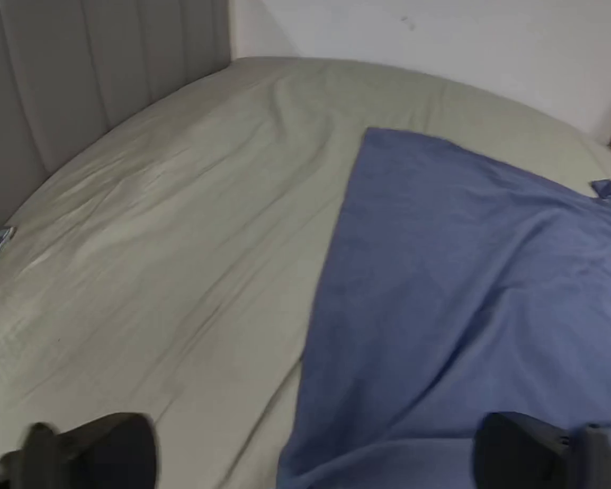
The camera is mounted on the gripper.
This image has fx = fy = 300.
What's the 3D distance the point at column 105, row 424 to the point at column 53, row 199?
Approximately 41.2cm

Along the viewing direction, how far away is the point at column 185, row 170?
Approximately 35.2cm

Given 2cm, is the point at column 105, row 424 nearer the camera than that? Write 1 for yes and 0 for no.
0

